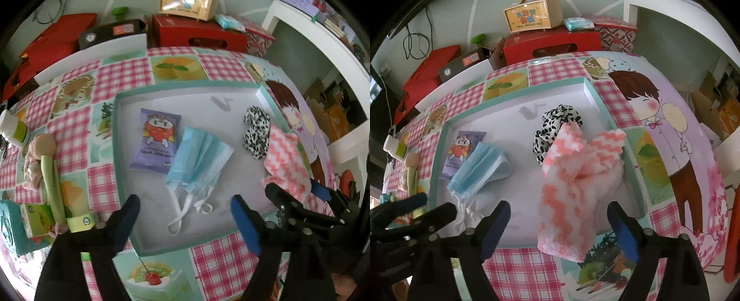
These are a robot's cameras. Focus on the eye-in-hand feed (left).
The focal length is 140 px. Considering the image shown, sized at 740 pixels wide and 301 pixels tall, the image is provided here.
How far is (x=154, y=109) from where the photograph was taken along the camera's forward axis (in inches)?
8.56

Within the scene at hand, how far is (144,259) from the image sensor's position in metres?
0.147

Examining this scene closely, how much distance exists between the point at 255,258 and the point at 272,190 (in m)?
0.125

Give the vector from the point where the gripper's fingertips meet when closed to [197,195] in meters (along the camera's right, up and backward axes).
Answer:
(0.016, -0.009, -0.039)

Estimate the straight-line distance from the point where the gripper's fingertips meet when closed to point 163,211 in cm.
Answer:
5.7

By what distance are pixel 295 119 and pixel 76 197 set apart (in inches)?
18.43

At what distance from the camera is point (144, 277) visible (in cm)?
13.7

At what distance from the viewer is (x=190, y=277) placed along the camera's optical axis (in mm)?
142

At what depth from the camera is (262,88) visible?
245 millimetres

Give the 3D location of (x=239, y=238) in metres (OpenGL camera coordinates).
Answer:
(0.079, -0.114, -0.169)

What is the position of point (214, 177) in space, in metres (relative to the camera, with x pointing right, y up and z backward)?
(0.036, -0.022, -0.167)

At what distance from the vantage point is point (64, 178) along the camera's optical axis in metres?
0.164

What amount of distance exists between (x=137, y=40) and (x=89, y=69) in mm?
152

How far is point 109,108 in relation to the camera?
21.2cm

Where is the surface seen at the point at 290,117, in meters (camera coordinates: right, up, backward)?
(0.254, 0.099, -0.261)

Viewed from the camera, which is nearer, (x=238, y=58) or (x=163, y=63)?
(x=163, y=63)

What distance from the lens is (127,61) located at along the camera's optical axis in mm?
256

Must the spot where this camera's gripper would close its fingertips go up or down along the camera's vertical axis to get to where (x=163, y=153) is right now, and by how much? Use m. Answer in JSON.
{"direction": "up", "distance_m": 0.043}

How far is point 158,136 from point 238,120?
0.471 ft

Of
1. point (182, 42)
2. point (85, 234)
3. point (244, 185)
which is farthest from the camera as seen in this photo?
point (182, 42)

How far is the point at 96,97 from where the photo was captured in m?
0.217

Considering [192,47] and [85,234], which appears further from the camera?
[192,47]

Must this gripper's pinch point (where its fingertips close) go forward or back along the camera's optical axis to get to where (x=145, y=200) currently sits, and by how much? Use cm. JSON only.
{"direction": "forward", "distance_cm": 4.1}

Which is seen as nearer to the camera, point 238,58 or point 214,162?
point 214,162

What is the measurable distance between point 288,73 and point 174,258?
1.380m

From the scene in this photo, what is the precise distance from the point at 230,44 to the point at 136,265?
64.7 centimetres

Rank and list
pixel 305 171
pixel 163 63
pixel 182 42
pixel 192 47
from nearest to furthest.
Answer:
pixel 305 171 → pixel 163 63 → pixel 192 47 → pixel 182 42
